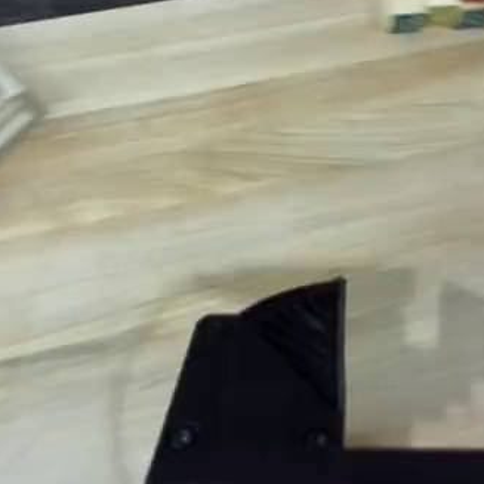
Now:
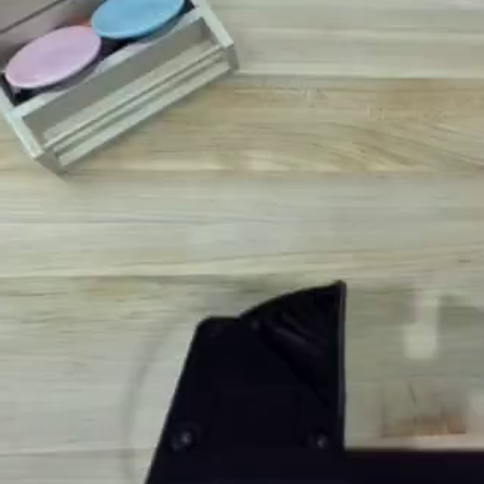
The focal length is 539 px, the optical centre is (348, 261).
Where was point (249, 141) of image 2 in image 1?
[76, 191]
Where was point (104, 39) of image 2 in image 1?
out of view
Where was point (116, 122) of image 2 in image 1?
out of view
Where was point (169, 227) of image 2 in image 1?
[4, 305]
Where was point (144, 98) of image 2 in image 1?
out of view
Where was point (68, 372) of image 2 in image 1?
out of view
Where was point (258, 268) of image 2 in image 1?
[113, 328]
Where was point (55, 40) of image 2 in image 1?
out of view
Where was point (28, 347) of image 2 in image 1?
out of view
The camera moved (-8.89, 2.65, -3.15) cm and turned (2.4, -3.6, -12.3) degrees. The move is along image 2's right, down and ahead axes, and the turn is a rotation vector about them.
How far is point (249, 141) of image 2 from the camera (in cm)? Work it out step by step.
Same point in image 1: (76, 191)
Lens distortion: small
With the camera's turn undone = (76, 191) rotated by (-2.4, 3.6, 12.3) degrees = (136, 165)
Parallax in x = 136 − 249 = -113 px
Pixels from centre = 136 − 348 = -212 px
Depth = (focal length × move right − pixels from centre × move ahead) ÷ parallax = (539 × (-8.89) − (-212) × (-3.15)) ÷ (-113) = (-4791.71 − 667.8) ÷ (-113) = -5459.51 ÷ (-113) = 48.3 cm
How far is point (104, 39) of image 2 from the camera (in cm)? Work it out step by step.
Same point in image 1: out of view, so can't triangulate
Depth by eye ≈ 44.9 cm
